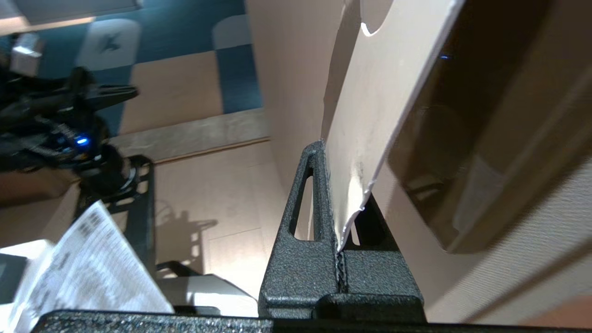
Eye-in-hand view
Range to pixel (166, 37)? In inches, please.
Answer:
85.2in
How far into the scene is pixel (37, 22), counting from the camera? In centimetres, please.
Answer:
228.6cm
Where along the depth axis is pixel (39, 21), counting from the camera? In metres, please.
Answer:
2.284m
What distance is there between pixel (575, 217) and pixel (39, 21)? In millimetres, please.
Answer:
3235mm
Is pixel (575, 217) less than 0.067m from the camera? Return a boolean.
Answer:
false
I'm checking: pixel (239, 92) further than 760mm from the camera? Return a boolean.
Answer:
true
